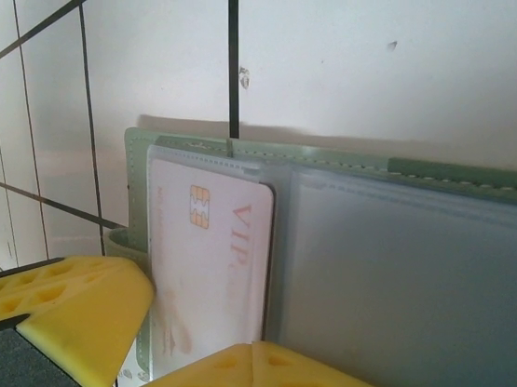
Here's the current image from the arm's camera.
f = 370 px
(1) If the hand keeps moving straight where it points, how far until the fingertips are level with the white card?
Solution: Around 2.3 cm.
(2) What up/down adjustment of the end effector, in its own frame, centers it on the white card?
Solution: 2.9 cm up.
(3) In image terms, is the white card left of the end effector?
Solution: Yes.
